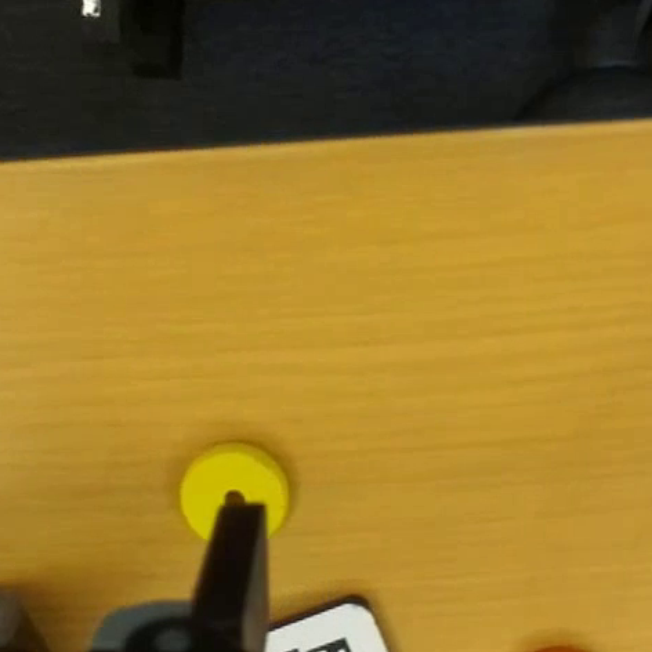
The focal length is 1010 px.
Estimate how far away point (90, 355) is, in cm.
34.1
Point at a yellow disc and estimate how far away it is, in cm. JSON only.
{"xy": [239, 468], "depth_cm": 34.5}
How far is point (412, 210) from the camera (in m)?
0.326
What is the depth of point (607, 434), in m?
0.348
